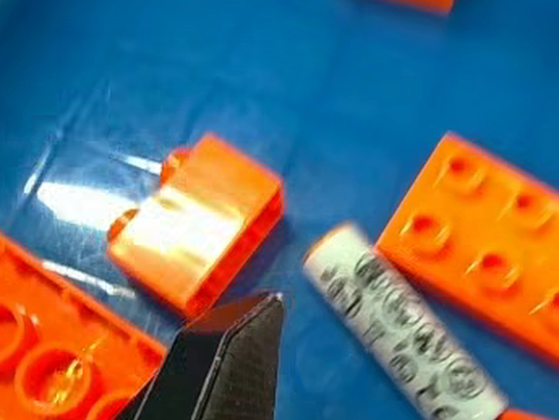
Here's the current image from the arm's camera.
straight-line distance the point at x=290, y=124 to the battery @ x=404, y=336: 5.5 cm
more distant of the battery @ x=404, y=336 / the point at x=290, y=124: the point at x=290, y=124
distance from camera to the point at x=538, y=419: 10.9 cm
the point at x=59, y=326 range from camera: 11.9 cm
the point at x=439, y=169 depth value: 13.2 cm
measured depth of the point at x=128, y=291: 12.9 cm
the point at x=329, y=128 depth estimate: 14.5 cm
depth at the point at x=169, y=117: 14.7 cm
